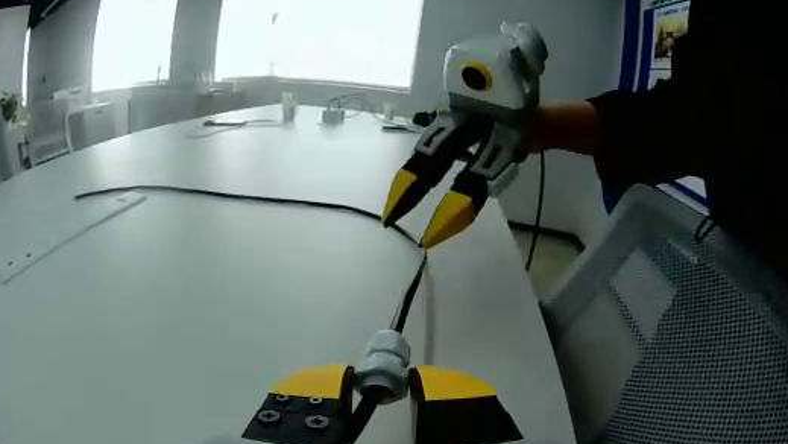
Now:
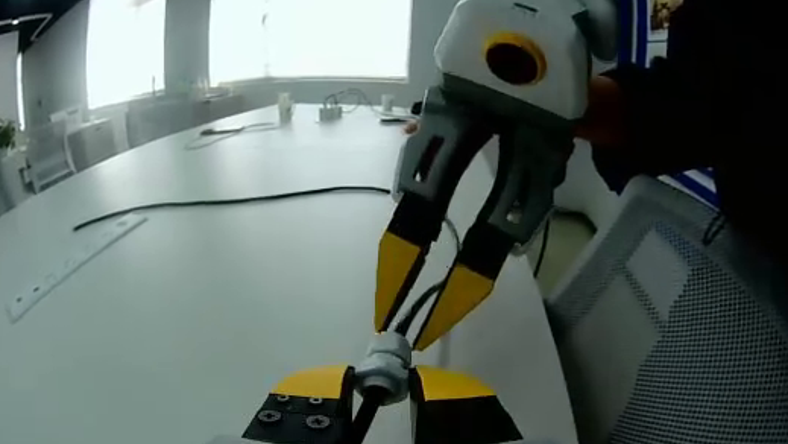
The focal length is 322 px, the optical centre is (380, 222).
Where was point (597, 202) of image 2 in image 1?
[588, 223]
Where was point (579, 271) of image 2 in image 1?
[574, 276]
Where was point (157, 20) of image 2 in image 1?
[168, 9]
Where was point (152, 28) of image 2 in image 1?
[162, 17]
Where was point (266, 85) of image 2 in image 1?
[270, 84]
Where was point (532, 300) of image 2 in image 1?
[527, 299]
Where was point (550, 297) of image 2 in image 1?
[546, 298]
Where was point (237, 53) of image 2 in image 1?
[244, 49]
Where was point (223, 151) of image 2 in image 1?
[224, 142]
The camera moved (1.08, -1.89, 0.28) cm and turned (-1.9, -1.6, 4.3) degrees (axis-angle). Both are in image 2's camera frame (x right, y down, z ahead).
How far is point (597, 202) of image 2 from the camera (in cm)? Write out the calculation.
In image 1: (588, 223)
Lens distortion: too large to triangulate
Estimated depth: about 218.9 cm
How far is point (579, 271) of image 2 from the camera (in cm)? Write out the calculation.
In image 1: (574, 276)
Lens distortion: too large to triangulate
Estimated depth: about 27.6 cm
